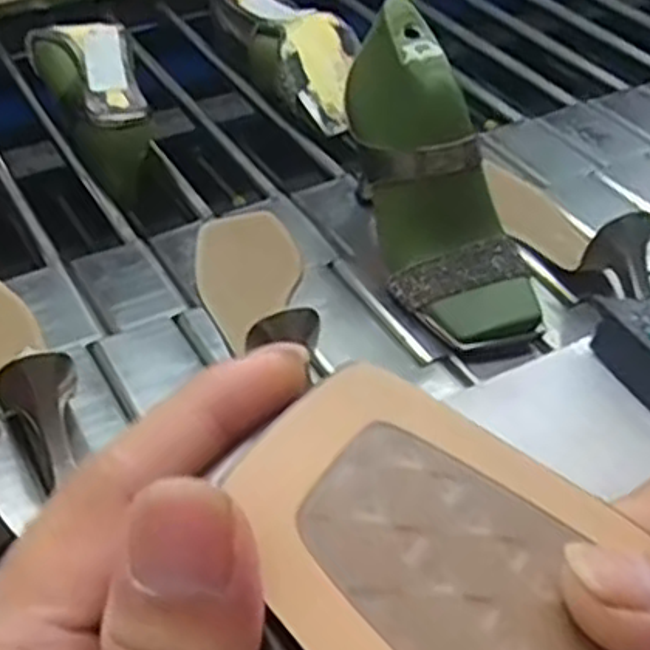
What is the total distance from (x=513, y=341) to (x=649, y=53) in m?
0.499

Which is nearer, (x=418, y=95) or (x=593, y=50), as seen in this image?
(x=418, y=95)

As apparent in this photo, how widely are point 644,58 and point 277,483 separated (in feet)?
2.987

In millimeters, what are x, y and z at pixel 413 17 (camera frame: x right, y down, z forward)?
(57, -200, 611)

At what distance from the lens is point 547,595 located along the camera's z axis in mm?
171

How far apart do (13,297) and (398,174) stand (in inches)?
11.12

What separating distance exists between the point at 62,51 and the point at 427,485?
72.9 cm

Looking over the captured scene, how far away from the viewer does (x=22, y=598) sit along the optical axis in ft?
0.450

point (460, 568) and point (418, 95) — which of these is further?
point (418, 95)

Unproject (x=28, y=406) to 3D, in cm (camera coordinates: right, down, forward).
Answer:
(-16.9, 4.6, 49.1)

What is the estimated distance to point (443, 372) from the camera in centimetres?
59.5

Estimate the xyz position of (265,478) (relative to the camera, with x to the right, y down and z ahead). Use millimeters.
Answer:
(-10, 26, 150)

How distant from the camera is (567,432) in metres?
0.487

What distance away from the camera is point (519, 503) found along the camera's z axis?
7.22 inches

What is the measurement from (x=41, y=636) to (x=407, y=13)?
1.809ft

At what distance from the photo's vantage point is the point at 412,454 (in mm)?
176

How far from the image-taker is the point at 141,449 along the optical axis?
0.152 metres

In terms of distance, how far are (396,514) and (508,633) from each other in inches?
1.18

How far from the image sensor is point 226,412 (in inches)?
6.30

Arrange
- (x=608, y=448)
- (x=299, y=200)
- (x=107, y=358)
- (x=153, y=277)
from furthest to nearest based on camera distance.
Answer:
(x=299, y=200), (x=153, y=277), (x=107, y=358), (x=608, y=448)

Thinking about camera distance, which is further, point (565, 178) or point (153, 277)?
point (565, 178)

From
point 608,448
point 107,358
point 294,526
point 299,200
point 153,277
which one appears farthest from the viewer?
point 299,200

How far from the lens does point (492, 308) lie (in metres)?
0.602
